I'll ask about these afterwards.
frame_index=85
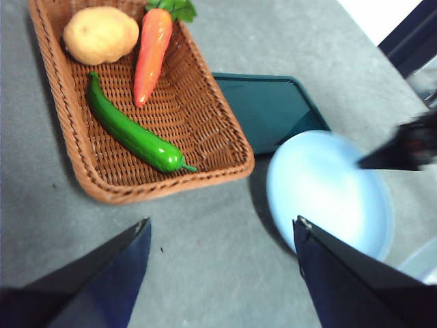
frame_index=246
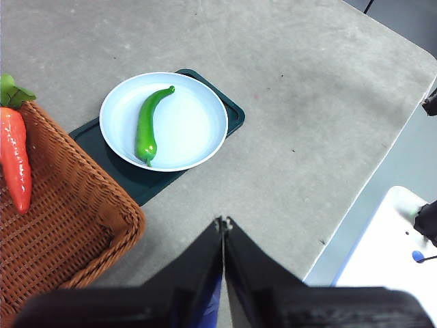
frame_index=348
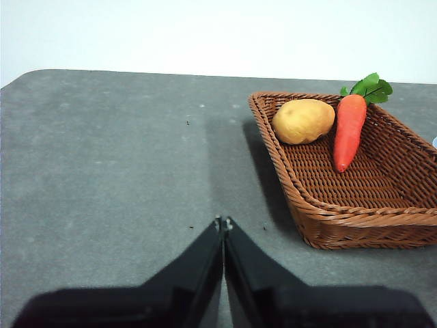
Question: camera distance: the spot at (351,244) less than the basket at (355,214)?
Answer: no

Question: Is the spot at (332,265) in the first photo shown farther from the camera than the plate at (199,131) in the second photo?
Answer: no

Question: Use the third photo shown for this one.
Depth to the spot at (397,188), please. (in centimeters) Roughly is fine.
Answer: 37 centimeters

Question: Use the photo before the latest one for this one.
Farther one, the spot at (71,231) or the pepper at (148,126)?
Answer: the pepper at (148,126)

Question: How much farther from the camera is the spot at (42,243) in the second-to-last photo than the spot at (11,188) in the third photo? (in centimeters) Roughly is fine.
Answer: 5 centimeters

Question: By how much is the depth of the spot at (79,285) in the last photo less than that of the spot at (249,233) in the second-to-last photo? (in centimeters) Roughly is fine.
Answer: 21 centimeters

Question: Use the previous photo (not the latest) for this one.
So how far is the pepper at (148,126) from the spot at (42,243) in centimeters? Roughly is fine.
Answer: 22 centimeters

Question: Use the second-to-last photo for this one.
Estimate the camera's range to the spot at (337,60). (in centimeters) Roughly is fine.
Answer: 71 centimeters

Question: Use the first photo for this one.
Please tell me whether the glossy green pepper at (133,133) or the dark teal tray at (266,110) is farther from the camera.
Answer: the dark teal tray

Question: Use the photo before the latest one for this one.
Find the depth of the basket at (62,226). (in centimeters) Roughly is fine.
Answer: 40 centimeters

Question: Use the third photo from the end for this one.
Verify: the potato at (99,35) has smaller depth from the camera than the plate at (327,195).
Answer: yes

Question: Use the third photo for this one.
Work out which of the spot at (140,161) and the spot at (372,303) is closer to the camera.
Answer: the spot at (372,303)

